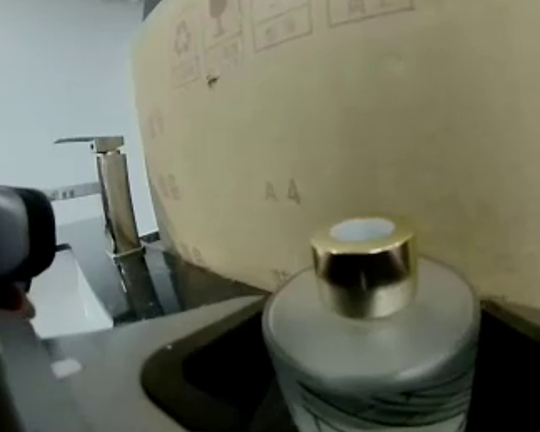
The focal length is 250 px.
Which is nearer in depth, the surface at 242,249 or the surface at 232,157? The surface at 232,157.
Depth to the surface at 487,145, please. 3.3 inches.
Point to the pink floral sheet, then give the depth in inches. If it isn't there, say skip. skip
